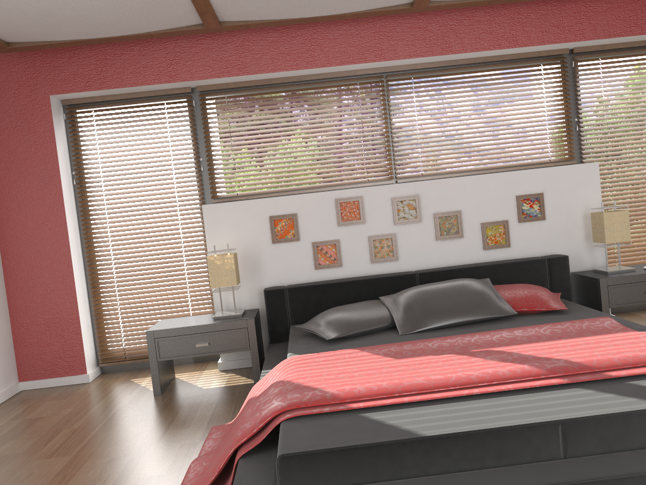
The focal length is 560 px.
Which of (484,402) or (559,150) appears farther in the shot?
(559,150)

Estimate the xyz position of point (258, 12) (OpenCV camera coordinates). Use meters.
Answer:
(-0.41, -1.46, 3.55)

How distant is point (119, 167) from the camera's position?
429 centimetres

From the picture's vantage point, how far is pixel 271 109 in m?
4.32

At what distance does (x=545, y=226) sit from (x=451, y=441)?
272 centimetres

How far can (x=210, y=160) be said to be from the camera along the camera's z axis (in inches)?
168

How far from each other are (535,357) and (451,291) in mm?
1046

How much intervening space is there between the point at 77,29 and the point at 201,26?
0.77m

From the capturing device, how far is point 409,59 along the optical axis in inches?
161

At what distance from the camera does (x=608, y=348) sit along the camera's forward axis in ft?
7.69

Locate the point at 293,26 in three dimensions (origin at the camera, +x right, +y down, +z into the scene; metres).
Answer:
(-0.22, -1.56, 4.06)

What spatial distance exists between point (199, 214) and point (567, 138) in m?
2.94

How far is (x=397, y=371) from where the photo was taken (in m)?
2.36

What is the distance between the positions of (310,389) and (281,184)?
2324 mm

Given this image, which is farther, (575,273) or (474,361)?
(575,273)

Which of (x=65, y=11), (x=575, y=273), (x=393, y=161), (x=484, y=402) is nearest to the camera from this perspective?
(x=484, y=402)

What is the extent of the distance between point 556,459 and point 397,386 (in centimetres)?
61

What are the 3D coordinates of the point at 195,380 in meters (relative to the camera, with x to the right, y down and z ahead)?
(-0.88, 0.95, 3.86)

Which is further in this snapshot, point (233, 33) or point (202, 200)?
point (202, 200)

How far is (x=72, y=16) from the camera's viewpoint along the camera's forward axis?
319 cm

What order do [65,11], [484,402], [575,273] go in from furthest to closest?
[575,273], [65,11], [484,402]

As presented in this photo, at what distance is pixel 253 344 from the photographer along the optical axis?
11.9 ft

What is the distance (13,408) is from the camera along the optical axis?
3.68 meters
